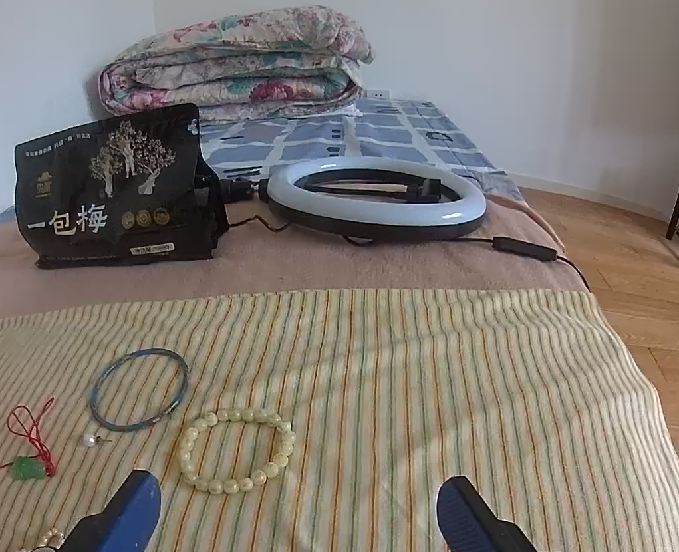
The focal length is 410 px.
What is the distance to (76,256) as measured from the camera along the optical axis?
377 mm

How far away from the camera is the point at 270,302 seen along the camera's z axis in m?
0.310

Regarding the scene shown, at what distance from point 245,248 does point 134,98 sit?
899 millimetres

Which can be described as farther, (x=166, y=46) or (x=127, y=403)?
(x=166, y=46)

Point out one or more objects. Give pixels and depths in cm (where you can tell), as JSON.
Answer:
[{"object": "ring light", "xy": [375, 197]}, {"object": "black snack bag", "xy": [116, 190], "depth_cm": 35.5}, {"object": "bangle", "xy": [139, 388]}, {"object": "bead bracelet", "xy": [236, 450]}, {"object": "folded quilt", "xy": [236, 60], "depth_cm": 97.1}]

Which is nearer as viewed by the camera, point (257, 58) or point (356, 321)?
point (356, 321)

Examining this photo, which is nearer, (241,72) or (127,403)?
(127,403)

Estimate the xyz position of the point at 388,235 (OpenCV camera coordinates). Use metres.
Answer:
(0.046, -0.039, 0.384)

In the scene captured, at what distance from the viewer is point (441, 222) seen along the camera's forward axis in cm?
38.7

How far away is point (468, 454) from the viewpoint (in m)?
0.198

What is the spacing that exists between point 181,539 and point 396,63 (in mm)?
1572

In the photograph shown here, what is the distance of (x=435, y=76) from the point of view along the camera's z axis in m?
1.397

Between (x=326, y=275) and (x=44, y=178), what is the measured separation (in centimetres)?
32.2

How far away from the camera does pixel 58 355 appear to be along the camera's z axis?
0.260m

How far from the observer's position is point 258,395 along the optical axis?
0.757 ft

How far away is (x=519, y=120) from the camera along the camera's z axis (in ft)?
4.766

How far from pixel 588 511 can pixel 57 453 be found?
12.27 inches

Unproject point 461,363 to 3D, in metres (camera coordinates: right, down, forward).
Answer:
(0.080, 0.054, 0.254)
